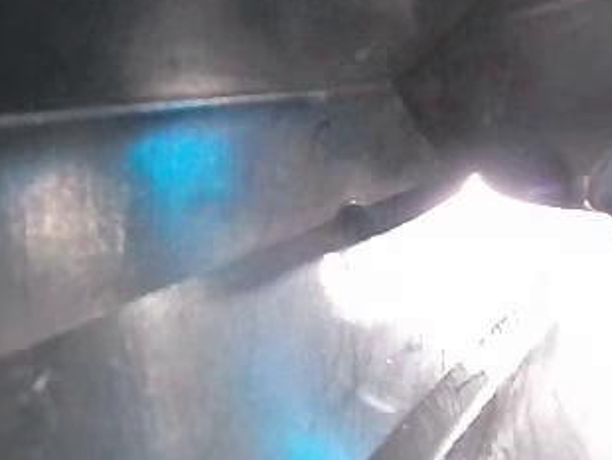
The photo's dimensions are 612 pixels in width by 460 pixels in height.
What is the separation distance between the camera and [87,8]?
8.6 centimetres

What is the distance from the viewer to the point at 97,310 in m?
0.082

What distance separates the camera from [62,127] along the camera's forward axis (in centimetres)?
8.6

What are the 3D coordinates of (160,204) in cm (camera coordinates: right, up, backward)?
(-2.3, 0.4, -9.4)

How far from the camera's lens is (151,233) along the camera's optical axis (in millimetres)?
91

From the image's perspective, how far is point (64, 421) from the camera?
76mm

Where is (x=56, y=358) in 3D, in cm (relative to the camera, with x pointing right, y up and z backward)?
(-3.2, -1.6, -7.7)

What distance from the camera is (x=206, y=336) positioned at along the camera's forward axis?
9.2 centimetres

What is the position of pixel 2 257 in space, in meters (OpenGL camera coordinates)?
(-0.038, -0.003, -0.074)

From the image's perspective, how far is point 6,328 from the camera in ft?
0.240

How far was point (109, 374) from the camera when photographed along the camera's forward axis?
0.081m

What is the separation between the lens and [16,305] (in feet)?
0.243

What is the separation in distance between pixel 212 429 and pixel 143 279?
2.4 centimetres
